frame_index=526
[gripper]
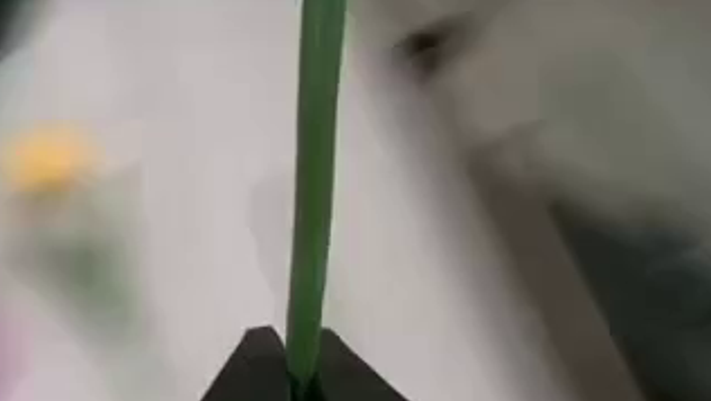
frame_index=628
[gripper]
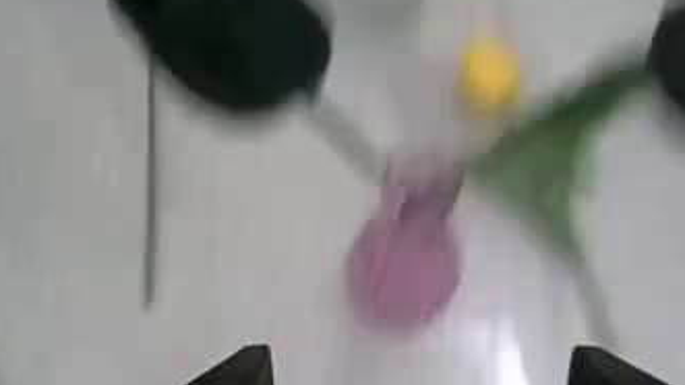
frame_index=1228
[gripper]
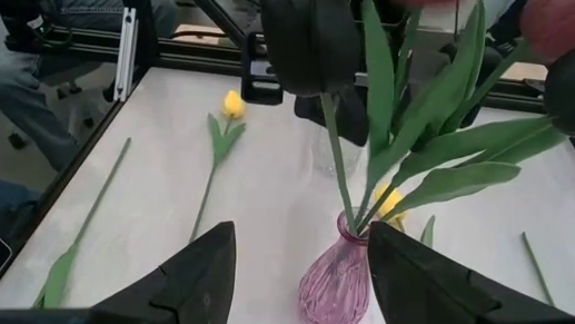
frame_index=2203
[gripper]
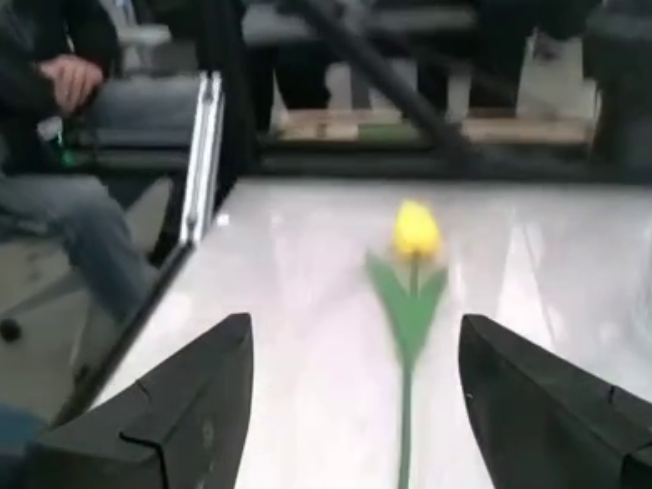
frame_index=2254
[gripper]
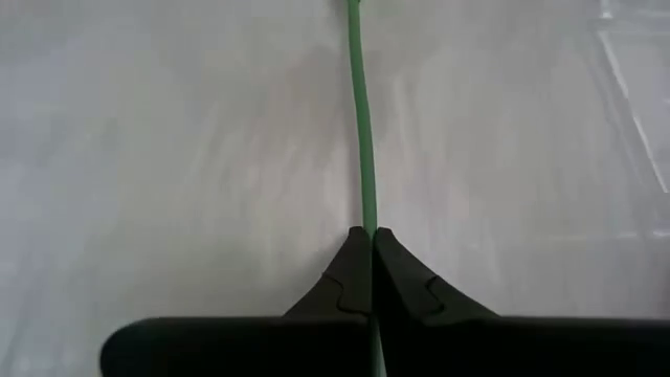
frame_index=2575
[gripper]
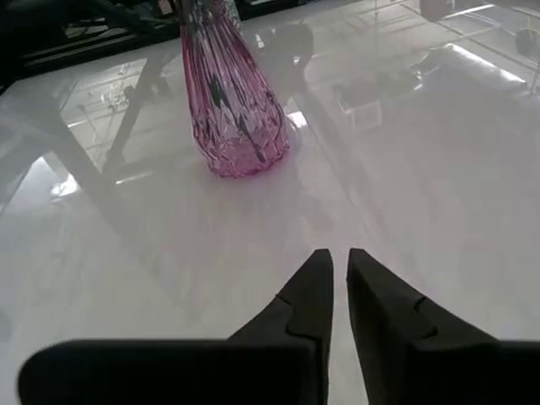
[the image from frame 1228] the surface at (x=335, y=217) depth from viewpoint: 448 mm
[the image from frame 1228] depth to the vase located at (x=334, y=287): 307 mm
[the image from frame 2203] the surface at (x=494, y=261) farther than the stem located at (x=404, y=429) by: 117 mm
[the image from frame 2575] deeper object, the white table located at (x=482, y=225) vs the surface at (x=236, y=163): the surface at (x=236, y=163)
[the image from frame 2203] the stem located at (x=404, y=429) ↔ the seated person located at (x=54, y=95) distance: 499 mm
